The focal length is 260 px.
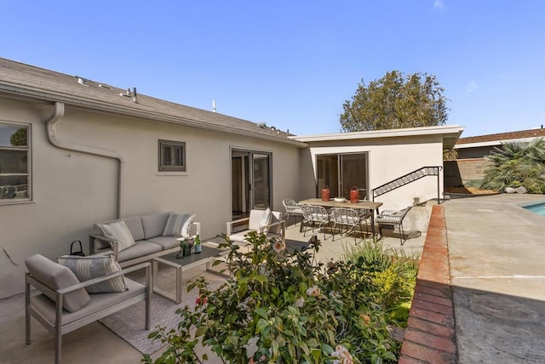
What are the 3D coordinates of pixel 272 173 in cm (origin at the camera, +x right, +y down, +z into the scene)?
(-2, -29, 927)

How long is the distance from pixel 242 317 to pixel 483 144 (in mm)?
19123

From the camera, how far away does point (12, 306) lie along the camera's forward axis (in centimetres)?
365

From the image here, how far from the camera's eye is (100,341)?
113 inches

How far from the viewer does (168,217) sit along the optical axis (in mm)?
5648

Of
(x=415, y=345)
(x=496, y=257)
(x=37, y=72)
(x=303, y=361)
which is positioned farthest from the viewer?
(x=37, y=72)

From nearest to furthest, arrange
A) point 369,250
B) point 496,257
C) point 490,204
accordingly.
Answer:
point 496,257
point 369,250
point 490,204

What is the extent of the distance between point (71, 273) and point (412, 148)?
30.5 feet

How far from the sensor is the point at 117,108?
4785mm

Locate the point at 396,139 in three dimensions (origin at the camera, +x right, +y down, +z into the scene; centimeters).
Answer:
(427, -148, 898)

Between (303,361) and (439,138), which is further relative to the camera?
(439,138)

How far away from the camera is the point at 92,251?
15.1 feet

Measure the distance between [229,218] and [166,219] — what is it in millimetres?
2373

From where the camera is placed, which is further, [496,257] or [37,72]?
[37,72]

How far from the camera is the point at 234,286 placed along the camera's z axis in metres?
1.73

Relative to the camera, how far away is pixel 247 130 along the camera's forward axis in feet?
26.4

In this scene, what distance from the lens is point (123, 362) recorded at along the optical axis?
100 inches

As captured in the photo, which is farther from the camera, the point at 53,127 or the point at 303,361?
the point at 53,127

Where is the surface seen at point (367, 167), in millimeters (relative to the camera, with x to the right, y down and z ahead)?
(3484, -516, 9562)

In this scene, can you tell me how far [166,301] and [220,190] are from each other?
3.91 meters

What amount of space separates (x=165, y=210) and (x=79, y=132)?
2284 millimetres

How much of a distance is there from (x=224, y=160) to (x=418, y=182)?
6414 mm

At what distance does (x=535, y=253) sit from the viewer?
3.25 meters
